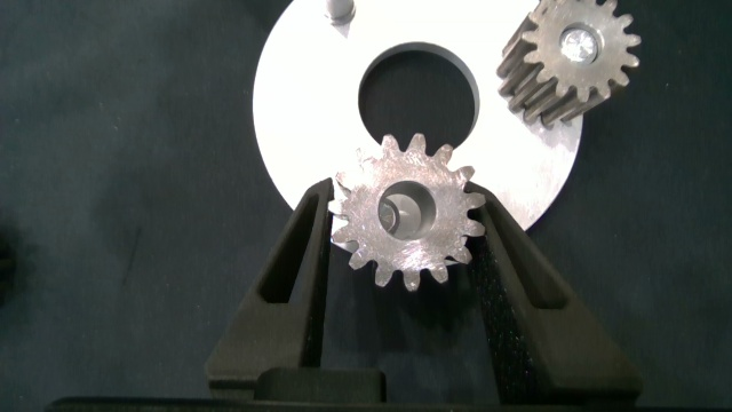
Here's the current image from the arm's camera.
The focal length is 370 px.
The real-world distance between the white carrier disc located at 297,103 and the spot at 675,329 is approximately 7.2 inches.
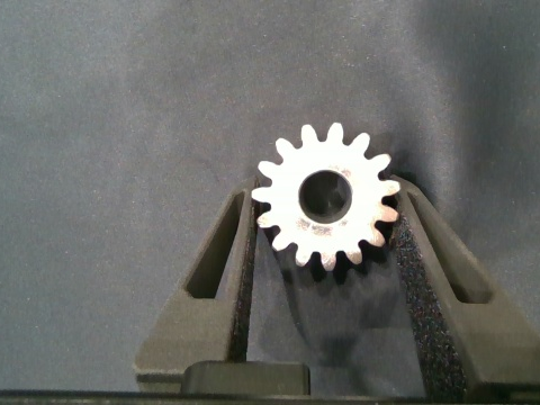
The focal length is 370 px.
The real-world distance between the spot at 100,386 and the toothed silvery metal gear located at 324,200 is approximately 4.4 inches.
